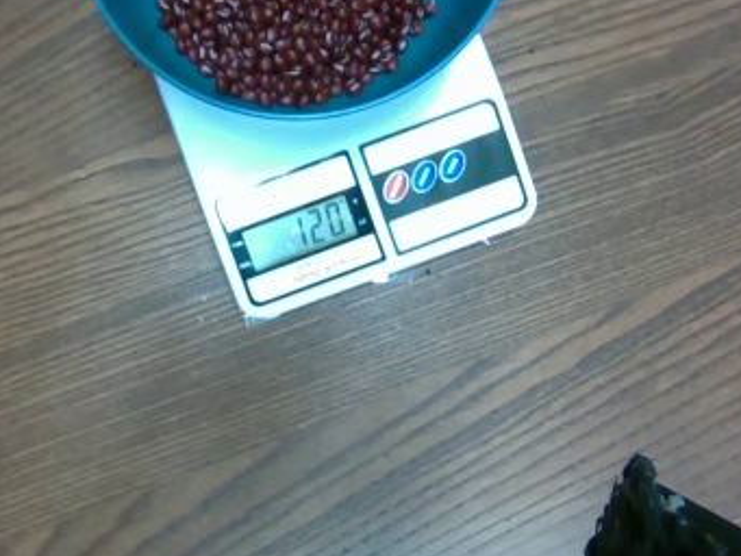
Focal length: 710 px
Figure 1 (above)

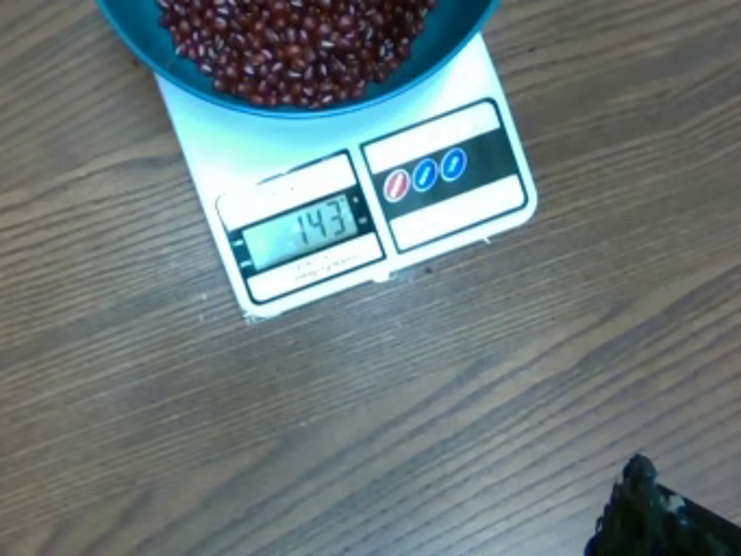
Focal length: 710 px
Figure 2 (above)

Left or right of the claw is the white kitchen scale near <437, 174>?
right
